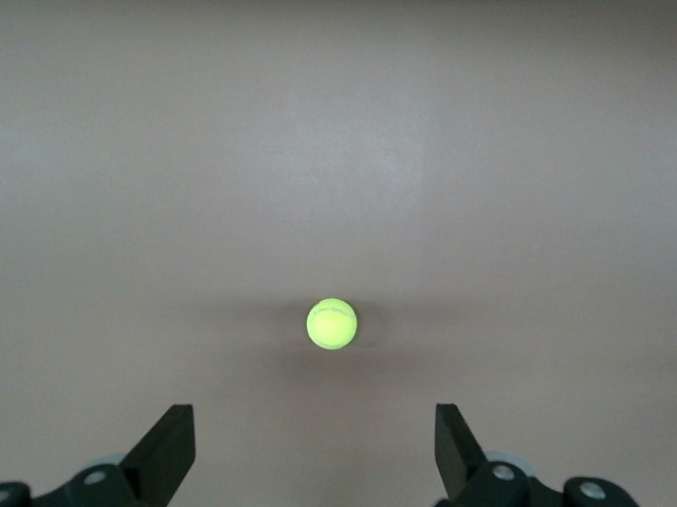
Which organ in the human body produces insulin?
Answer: The pancreas
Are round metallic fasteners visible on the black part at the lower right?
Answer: Yes, they are visible.
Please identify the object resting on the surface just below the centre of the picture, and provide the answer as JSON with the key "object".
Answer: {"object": "tennis ball"}
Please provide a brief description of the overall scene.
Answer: A small, round, bright yellow-green object rests on a plain greyish surface that fills the background. Two black gripper fingers extend into view from the lower left and lower right. Nothing else is resting on the surface.
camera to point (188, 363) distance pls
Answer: 57.8 cm
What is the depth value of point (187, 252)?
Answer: 55.7 cm
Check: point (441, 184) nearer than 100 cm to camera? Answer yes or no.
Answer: yes
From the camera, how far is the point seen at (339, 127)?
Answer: 53.3 cm
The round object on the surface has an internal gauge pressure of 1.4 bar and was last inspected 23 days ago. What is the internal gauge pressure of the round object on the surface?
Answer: 1.4 bar
